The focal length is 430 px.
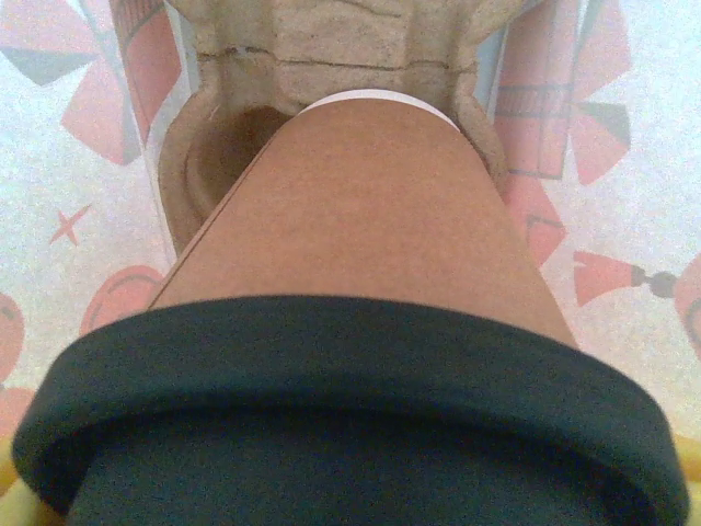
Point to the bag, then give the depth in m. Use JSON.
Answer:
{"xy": [613, 164], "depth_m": 0.183}

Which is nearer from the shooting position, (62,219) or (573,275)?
(62,219)

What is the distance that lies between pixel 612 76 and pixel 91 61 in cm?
19.0

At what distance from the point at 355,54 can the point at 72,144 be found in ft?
0.374

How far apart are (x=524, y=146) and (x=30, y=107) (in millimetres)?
190

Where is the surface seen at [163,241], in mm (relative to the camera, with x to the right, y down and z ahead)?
(-86, -8, 193)

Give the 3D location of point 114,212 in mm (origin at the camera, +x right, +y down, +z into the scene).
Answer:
(-103, -20, 183)

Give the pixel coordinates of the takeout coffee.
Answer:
(351, 219)

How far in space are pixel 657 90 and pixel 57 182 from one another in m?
0.241

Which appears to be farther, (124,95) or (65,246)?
(65,246)

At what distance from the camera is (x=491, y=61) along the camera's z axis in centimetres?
15.4

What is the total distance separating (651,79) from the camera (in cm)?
16.1

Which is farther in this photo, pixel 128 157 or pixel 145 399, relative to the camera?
pixel 128 157

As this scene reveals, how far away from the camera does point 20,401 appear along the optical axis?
251 mm

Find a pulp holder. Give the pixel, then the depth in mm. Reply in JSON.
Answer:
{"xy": [330, 45], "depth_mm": 144}

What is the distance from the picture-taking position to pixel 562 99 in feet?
0.540

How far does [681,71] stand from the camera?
0.158 metres

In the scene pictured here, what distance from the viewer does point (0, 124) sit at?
0.520 ft

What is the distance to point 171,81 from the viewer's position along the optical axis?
15.3 centimetres

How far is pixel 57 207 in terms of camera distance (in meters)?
0.180
